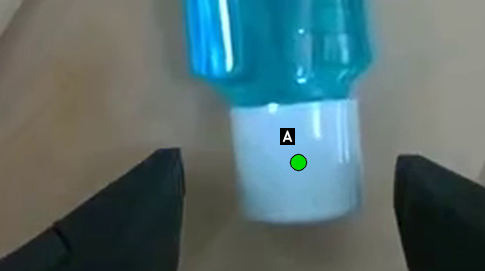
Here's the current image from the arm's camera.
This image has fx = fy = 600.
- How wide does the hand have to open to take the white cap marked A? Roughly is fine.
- Approximately 0.02 m.
